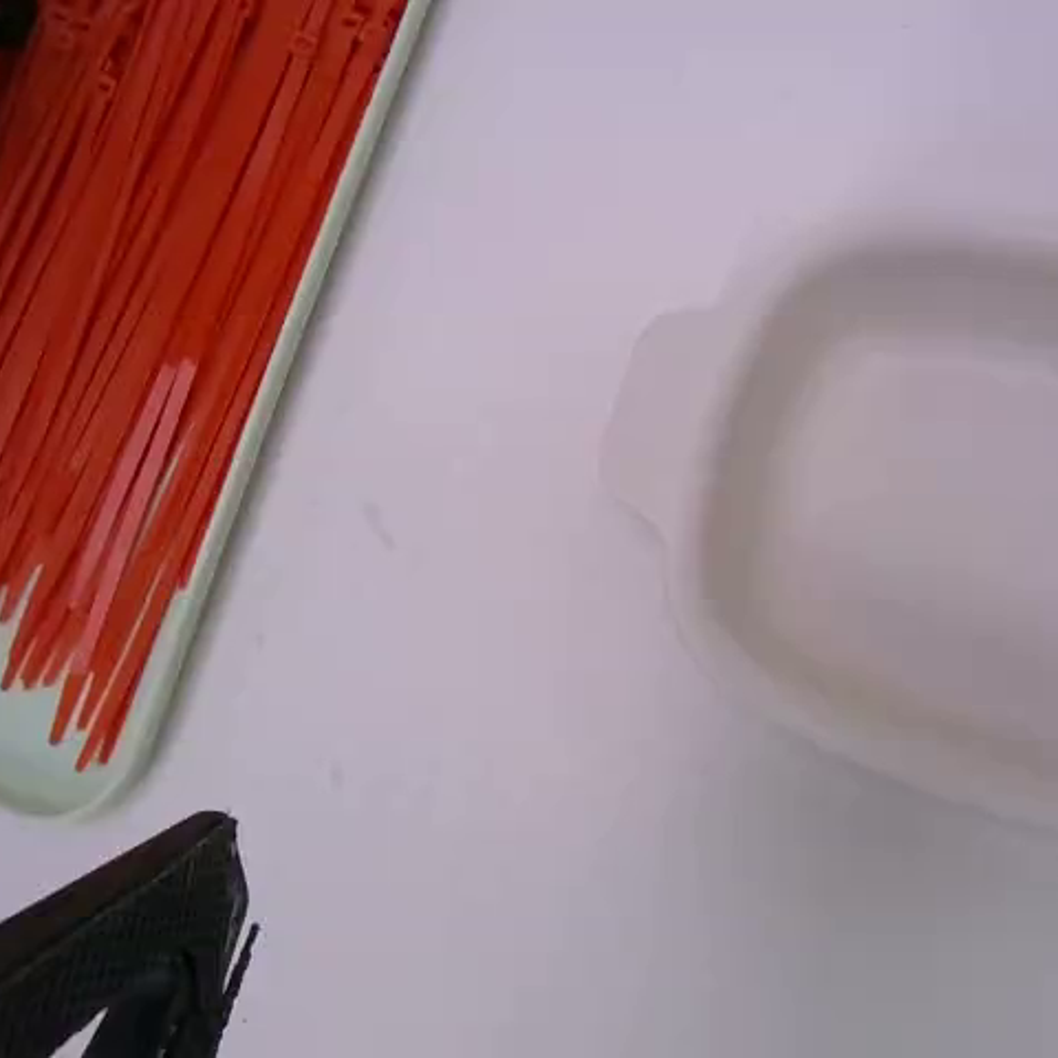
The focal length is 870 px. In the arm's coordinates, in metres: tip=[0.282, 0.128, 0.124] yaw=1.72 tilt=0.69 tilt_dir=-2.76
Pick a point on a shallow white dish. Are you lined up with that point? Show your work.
Shallow white dish: pixel (999, 501)
Going straight down, the gripper lands at: (767, 777)
Offset right in the picture: about 0.069 m
Offset up in the picture: about 0.077 m
Picture right, in the arm's axes = (cos(yaw), sin(yaw)) = (cos(1.72), sin(1.72)) = (-0.149, 0.989)
Picture up, in the arm's axes = (-sin(yaw), cos(yaw)) = (-0.989, -0.149)
Move = offset right * picture right + offset up * picture up = 0.069 * (-0.149, 0.989) + 0.077 * (-0.989, -0.149) = (-0.086, 0.057) m
New position = tip + move = (0.282, 0.128) + (-0.086, 0.057) = (0.196, 0.185) m
Length of the move = sqrt((-0.086)^2 + 0.057^2) = 0.103 m
Lined up (within 0.02 m)? 0.103 >= 0.02, so no
